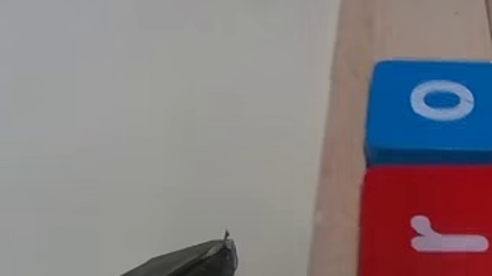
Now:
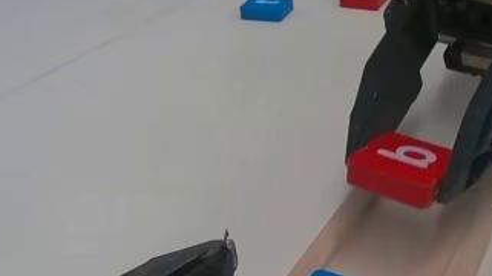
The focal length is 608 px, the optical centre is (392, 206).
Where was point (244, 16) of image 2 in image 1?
out of view
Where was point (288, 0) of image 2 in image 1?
out of view
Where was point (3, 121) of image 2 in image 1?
out of view
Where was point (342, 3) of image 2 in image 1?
out of view
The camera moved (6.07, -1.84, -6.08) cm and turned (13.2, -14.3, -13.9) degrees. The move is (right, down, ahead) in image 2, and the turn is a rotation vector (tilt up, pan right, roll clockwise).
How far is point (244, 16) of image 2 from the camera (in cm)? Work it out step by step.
In image 1: out of view, so can't triangulate
Depth by eye ≈ 42.1 cm
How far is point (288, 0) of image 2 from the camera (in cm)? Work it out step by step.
In image 1: out of view, so can't triangulate
Depth by eye ≈ 42.1 cm
